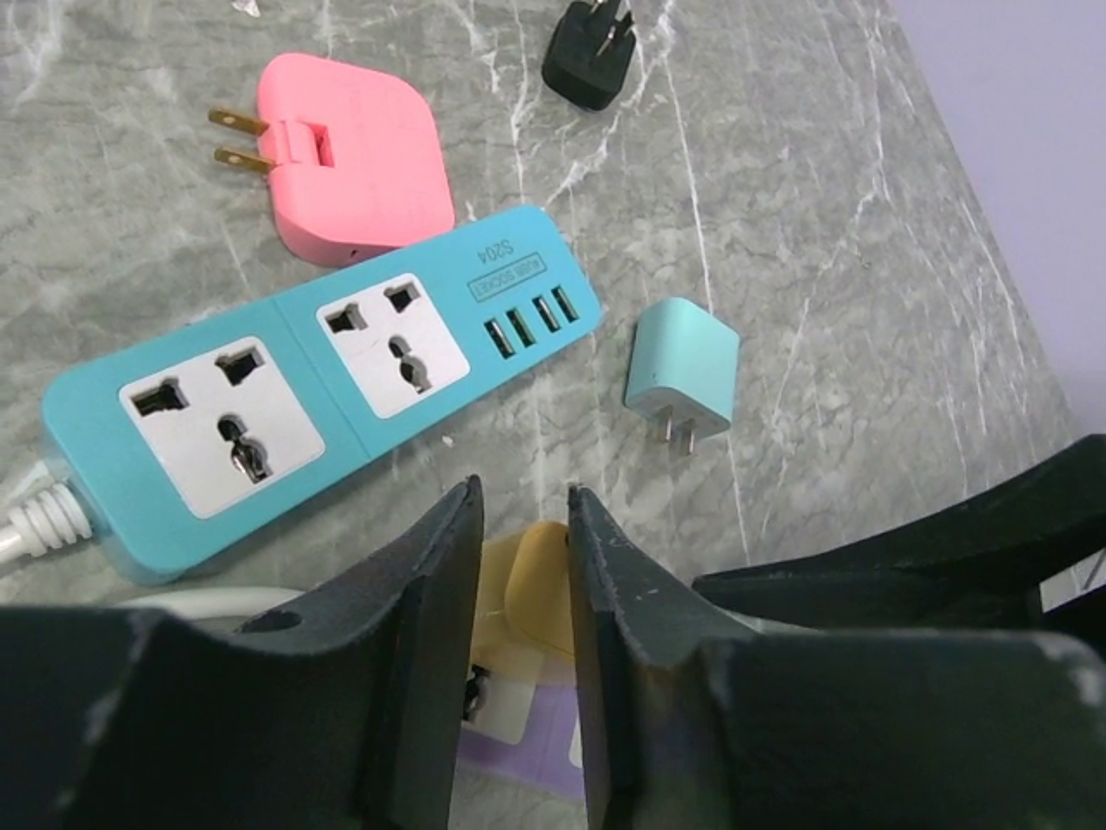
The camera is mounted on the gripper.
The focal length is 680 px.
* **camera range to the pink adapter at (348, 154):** 210 millimetres.
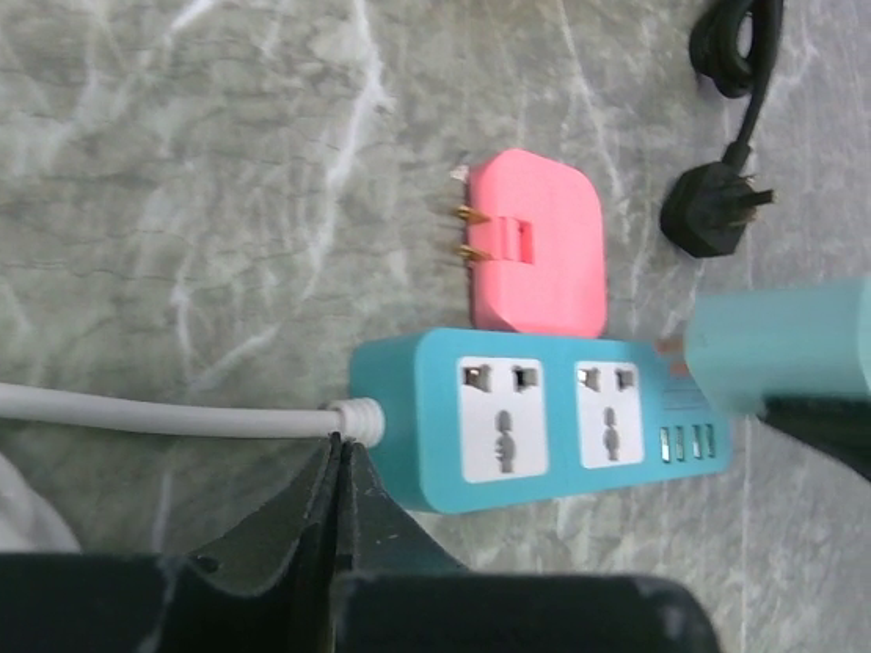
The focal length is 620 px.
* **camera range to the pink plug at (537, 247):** 206 millimetres.
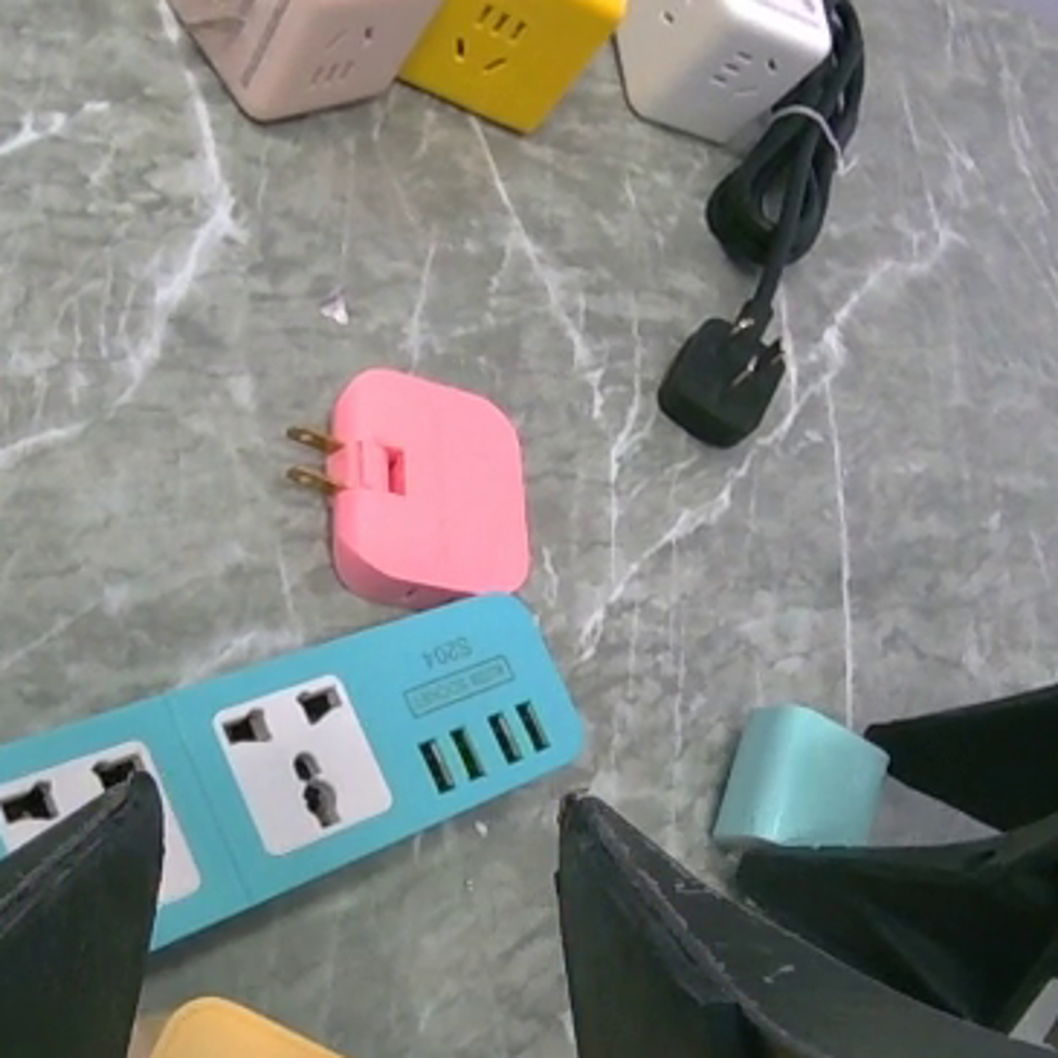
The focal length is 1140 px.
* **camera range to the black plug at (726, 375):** 383 millimetres.
